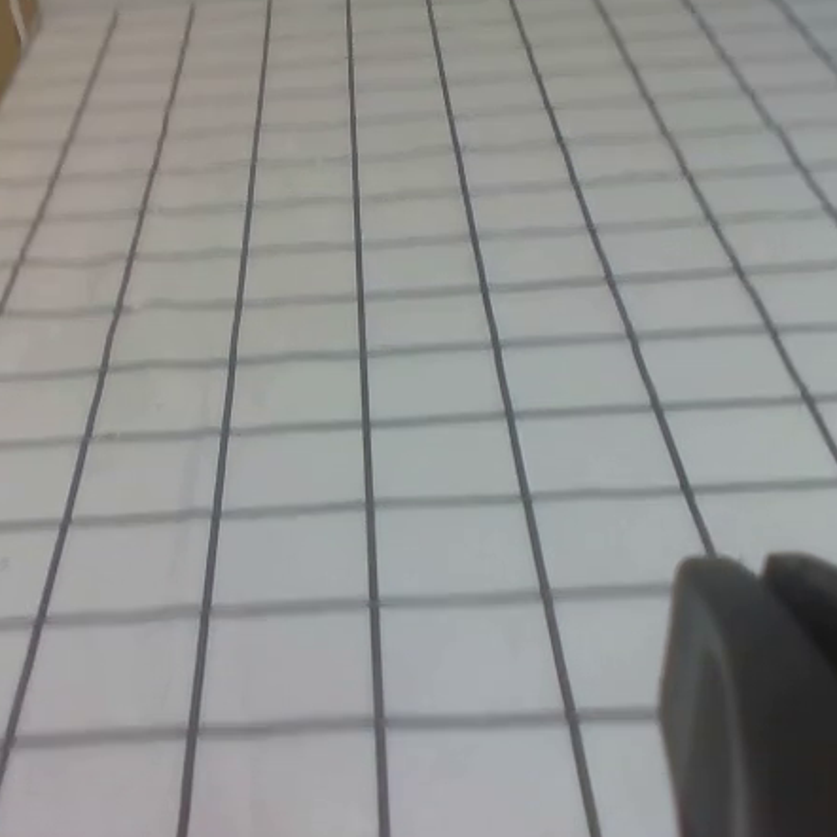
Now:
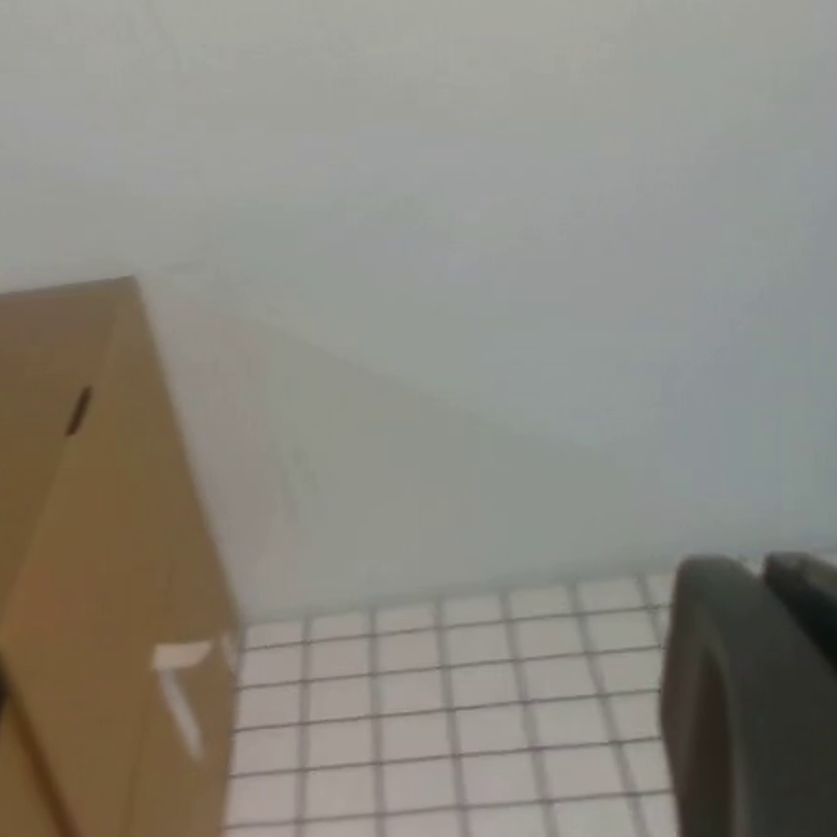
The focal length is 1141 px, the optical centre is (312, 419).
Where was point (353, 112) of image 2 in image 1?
out of view
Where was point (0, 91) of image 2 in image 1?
out of view
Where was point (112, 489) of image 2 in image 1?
out of view
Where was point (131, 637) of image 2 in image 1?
out of view
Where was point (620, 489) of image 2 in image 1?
out of view
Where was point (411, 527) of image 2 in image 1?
out of view
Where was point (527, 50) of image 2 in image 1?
out of view
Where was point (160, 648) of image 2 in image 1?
out of view
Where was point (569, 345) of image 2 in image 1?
out of view
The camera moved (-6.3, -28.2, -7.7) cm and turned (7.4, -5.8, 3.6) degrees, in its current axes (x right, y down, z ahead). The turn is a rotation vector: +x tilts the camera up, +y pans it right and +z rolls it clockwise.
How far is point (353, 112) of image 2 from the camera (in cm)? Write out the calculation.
Same point in image 1: out of view, so can't triangulate
Depth ~ 60.0 cm
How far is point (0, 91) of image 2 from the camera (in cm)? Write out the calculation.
Same point in image 1: out of view, so can't triangulate
Depth ~ 60.0 cm
